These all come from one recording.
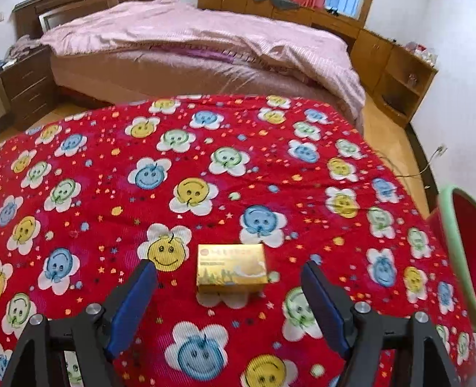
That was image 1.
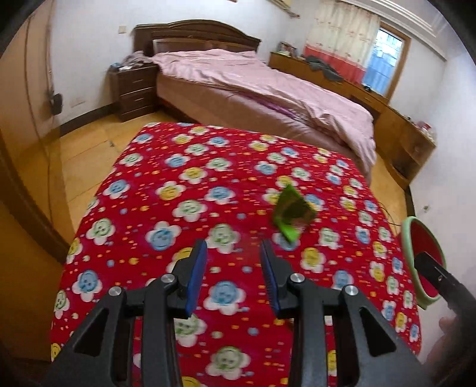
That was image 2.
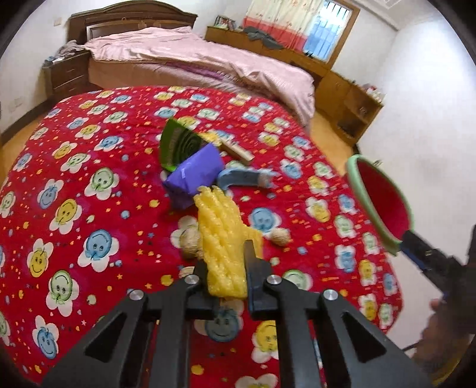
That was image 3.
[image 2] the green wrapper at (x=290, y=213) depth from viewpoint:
24.5 cm
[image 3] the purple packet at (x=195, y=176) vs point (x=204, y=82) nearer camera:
the purple packet at (x=195, y=176)
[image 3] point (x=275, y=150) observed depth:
27.9 cm
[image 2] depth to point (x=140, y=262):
17.6 cm
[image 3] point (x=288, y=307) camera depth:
6.0 cm
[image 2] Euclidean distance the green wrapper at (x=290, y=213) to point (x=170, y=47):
218.0 cm
